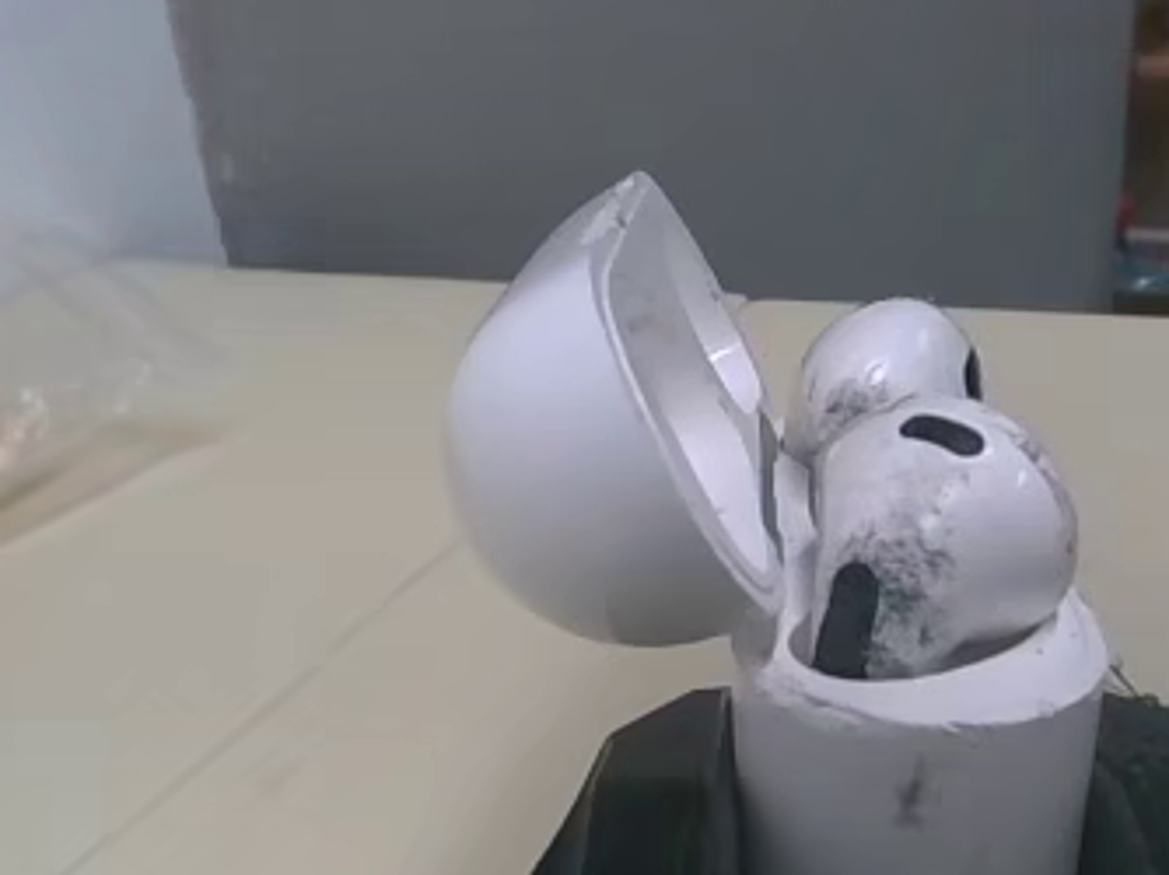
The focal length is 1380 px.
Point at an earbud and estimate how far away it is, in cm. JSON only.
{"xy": [950, 519], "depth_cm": 6.9}
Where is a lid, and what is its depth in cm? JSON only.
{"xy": [614, 449], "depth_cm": 7.0}
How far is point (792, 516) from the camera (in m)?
0.076
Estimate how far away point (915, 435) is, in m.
0.073
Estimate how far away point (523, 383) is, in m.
0.072
